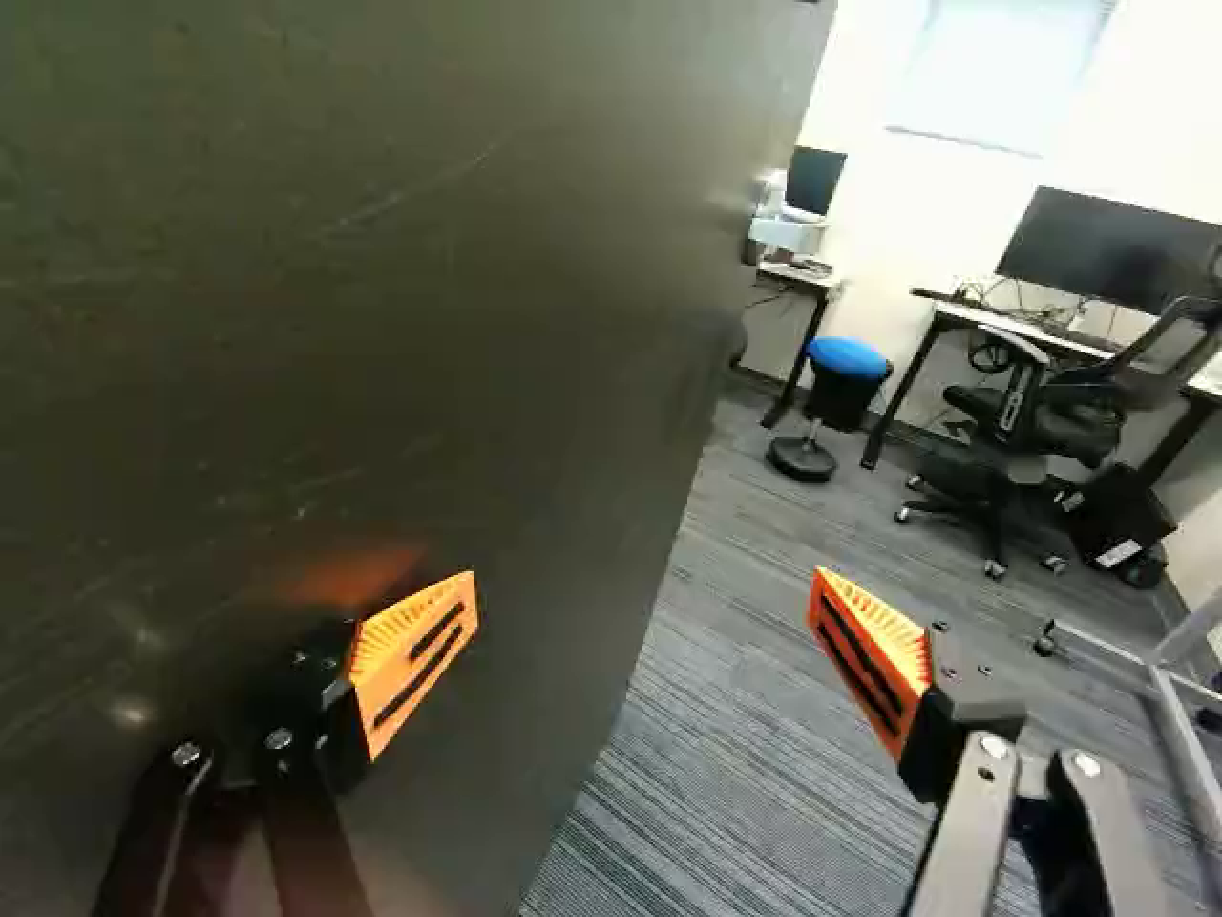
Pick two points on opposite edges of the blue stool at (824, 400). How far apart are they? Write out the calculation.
True size ≈ 61.5 cm
Edges: (783, 473), (859, 342)
Apparent size = √((859 - 783)² + (473 - 342)²) = 151 px
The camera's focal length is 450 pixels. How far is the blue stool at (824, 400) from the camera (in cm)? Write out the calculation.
Distance from the camera = focal length · true size / apparent size = 450 · 61.5 / 151 = 183.3 cm
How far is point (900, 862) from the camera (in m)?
0.86
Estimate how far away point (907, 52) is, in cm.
201.4
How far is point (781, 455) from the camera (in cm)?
207.5
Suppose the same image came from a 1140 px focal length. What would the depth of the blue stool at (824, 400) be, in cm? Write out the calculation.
Distance from the camera = focal length · true size / apparent size = 1140 · 61.5 / 151 = 464.3 cm
